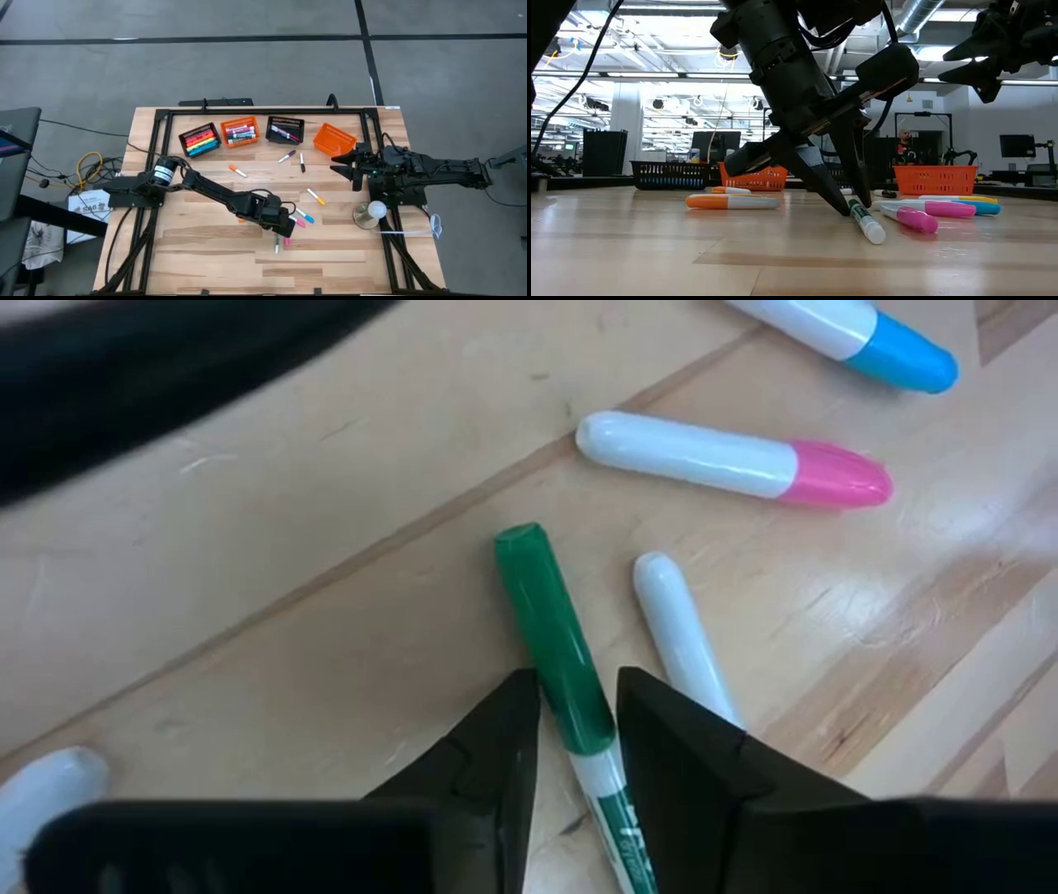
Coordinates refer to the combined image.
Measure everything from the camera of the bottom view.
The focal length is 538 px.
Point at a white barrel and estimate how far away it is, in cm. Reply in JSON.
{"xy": [678, 638], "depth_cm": 11.2}
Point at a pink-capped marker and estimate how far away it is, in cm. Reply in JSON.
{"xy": [737, 460], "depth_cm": 11.2}
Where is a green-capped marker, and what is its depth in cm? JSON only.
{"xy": [554, 631], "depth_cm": 9.9}
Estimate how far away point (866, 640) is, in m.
0.158
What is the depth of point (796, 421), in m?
0.131
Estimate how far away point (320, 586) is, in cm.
8.9
